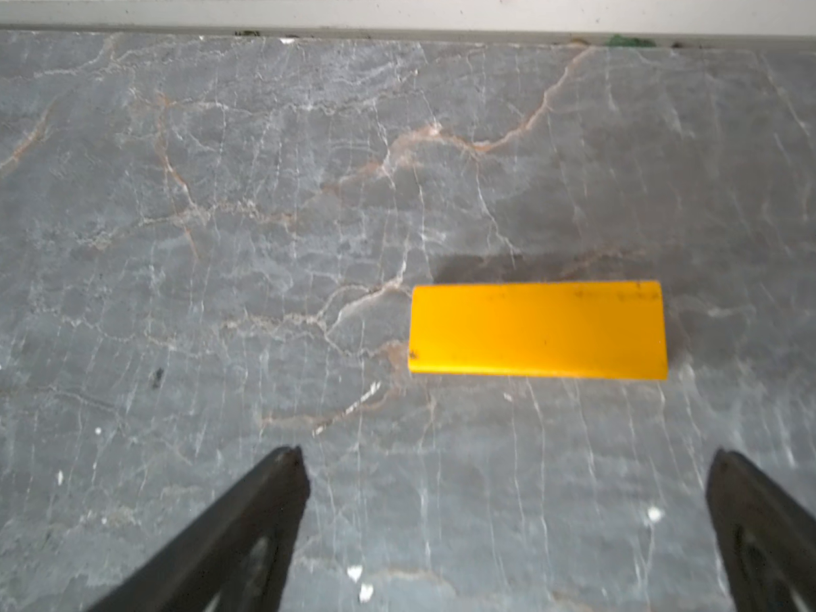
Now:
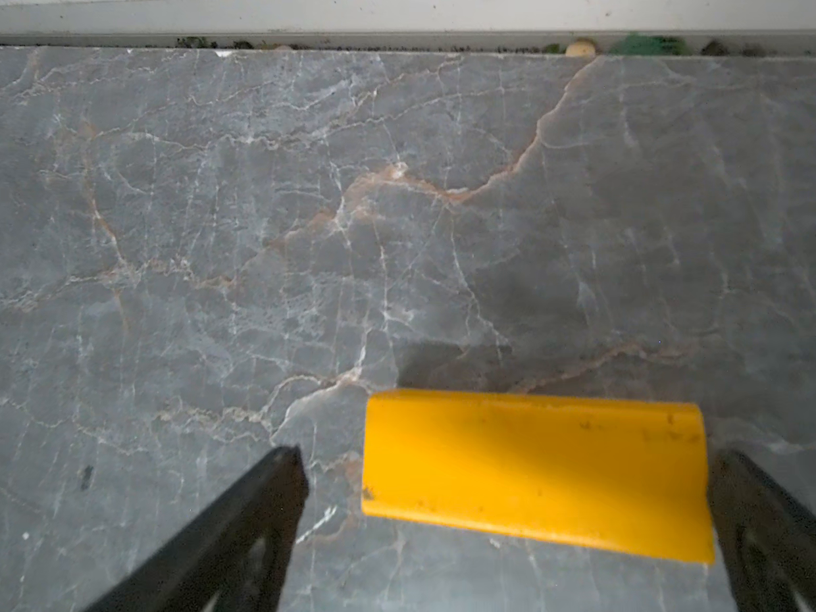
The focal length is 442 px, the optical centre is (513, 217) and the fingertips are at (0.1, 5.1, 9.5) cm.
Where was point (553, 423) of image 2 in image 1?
[554, 293]
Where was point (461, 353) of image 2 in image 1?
[483, 261]
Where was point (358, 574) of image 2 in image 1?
[398, 430]
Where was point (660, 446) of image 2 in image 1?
[631, 303]
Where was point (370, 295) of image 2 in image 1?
[410, 222]
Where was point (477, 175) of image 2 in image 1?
[497, 132]
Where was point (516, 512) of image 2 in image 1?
[527, 358]
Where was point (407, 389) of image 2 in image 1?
[443, 283]
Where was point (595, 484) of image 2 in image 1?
[585, 332]
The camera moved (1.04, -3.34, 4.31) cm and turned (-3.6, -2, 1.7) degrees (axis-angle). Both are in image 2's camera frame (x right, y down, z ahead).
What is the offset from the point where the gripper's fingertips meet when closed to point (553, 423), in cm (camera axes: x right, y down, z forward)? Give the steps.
Same point in image 1: (554, 293)
Lens distortion: small
With the camera's turn undone = (554, 293) rotated by (3.6, 2, -1.7) degrees = (571, 263)
Shift in y = 263 - 423 = -160 px
Pixels from centre = 263 - 217 = 46 px
Depth = (focal length * move down - pixels from centre * move ahead) / shift = (442 * (-3.34) - 46 * 4.31) / (-160) = (-1476.28 - 198.26) / (-160) = -1674.54 / (-160) = 10.5 cm
Right of the camera ~ 0.9 cm
Down from the camera ~ 4.6 cm
From the fingertips = (right, down, depth) - fingertips = (0.9, 4.6, 10.5) - (0.1, 5.1, 9.5) = (0.8, -0.5, 1.0) cm
Between the fingers? maybe
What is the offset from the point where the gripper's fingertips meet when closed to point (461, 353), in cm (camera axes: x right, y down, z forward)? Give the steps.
Same point in image 1: (483, 261)
Lens distortion: small
With the camera's turn undone = (483, 261) rotated by (3.6, 2, -1.7) degrees = (499, 234)
Shift in y = 234 - 353 = -119 px
Pixels from centre = 234 - 217 = 17 px
Depth = (focal length * move down - pixels from centre * move ahead) / shift = (442 * (-3.34) - 17 * 4.31) / (-119) = (-1476.28 - 73.27) / (-119) = -1549.55 / (-119) = 13.0 cm
Right of the camera ~ -1.5 cm
Down from the camera ~ 3.7 cm
From the fingertips = (right, down, depth) - fingertips = (-1.5, 3.7, 13.0) - (0.1, 5.1, 9.5) = (-1.6, -1.4, 3.5) cm
Between the fingers? no
